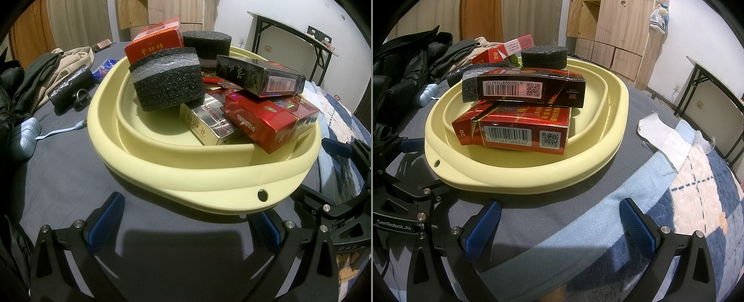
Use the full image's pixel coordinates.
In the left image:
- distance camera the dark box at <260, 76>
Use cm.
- 7.8 centimetres
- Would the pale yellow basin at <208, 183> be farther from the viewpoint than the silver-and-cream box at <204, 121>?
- nope
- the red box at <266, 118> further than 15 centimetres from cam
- nope
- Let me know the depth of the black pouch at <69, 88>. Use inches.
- 5.8 inches
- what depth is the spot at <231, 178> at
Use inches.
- 2.9 inches
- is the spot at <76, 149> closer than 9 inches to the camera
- yep
